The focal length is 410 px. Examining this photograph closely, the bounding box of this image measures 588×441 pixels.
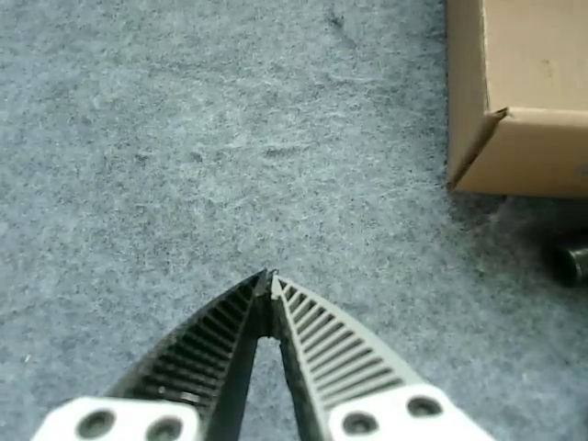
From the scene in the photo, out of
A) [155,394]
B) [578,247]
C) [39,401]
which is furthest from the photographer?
[39,401]

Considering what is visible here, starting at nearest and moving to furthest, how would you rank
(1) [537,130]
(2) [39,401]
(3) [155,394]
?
(3) [155,394] → (1) [537,130] → (2) [39,401]

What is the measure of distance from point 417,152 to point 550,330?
82 mm

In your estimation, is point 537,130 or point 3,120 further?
point 3,120

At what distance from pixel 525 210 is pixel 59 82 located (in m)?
0.226

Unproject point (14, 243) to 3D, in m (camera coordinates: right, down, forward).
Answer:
(-0.126, 0.010, 0.187)

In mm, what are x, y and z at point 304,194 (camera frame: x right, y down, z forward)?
(5, -11, 174)

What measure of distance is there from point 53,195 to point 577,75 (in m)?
0.208

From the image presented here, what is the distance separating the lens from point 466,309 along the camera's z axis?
15.1cm

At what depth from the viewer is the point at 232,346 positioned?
9.5 centimetres

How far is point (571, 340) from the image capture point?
14.3 centimetres

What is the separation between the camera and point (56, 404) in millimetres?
161

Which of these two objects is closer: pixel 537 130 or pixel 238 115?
pixel 537 130

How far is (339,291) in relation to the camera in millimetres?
159

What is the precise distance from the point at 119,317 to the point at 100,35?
0.149 meters

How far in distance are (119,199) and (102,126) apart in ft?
0.136

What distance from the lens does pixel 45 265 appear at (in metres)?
0.182

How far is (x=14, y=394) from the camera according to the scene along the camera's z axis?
0.165 meters

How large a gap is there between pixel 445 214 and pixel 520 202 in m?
0.028

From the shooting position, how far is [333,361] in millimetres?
89

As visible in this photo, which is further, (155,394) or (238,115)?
(238,115)

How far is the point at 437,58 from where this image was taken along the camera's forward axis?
186mm

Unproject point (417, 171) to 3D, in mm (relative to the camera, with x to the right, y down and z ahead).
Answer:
(51, -20, 170)
